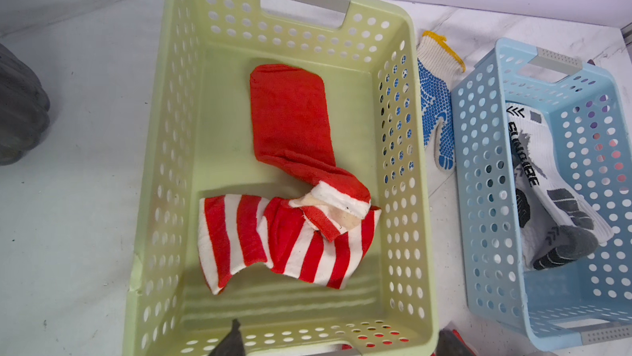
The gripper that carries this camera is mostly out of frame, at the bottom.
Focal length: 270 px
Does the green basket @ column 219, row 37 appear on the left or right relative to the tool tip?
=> It's left for the green basket @ column 219, row 37.
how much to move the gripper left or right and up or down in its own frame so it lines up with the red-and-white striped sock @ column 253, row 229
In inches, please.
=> The gripper should go 2.9 in to the left and 1.3 in down.
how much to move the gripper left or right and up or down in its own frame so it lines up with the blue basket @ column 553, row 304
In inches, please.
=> The alignment correction needed for the blue basket @ column 553, row 304 in the end effector's frame is 10.7 in to the right and 7.4 in down.
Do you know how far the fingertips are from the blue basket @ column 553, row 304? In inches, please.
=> 14.9 in away.
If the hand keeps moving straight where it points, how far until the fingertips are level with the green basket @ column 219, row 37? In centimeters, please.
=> Around 24.8 cm to go.
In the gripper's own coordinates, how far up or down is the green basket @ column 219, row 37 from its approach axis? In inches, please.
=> The up/down move of the end effector in its own frame that lines it up with the green basket @ column 219, row 37 is 3.8 in up.
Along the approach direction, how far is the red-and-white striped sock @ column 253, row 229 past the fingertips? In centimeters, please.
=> About 11.9 cm, forward only.
